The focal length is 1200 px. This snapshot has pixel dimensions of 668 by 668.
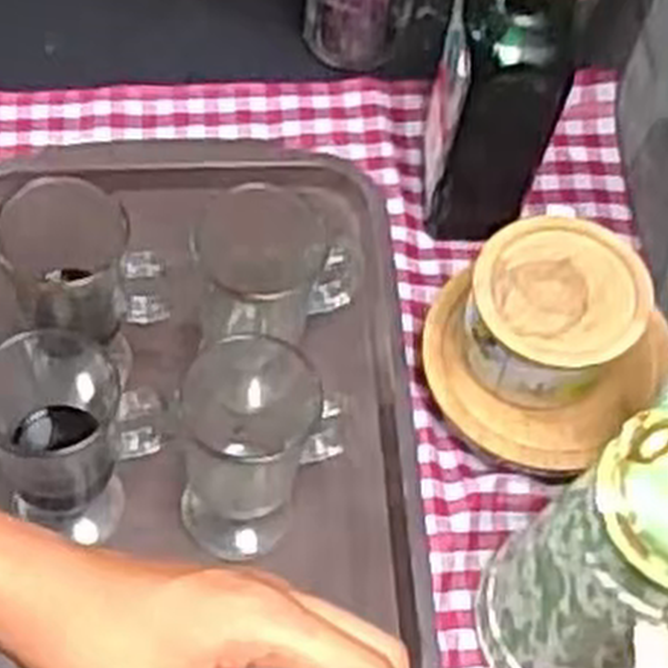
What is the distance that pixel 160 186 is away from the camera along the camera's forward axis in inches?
34.04

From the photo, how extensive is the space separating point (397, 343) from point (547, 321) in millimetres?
122

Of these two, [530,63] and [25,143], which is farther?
[25,143]

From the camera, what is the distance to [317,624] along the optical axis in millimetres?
380

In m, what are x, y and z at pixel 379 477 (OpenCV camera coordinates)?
(0.029, 0.092, 0.777)

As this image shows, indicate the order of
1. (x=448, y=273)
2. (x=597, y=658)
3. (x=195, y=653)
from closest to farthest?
(x=195, y=653), (x=597, y=658), (x=448, y=273)

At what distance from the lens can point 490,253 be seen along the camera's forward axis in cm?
72.8

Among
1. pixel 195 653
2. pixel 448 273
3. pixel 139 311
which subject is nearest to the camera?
pixel 195 653

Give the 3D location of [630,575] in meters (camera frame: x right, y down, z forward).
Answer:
(0.137, 0.113, 0.570)

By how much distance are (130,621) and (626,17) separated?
666 millimetres

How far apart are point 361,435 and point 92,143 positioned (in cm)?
29.0

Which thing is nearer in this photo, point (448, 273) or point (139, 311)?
point (139, 311)

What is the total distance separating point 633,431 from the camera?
58.3cm

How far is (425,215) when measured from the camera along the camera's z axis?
885mm

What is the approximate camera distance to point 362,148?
90.6 cm

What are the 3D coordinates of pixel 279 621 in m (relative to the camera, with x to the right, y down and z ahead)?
(-0.017, 0.091, 0.374)

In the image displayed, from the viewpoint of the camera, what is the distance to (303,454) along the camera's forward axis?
0.694m

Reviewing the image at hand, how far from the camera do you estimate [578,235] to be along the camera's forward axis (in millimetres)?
749

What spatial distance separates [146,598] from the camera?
0.375m

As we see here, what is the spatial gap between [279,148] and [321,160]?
0.032 m

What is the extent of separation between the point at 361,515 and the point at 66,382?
0.205 m

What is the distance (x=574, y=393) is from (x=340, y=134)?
0.277 m

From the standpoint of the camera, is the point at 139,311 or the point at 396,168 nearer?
the point at 139,311
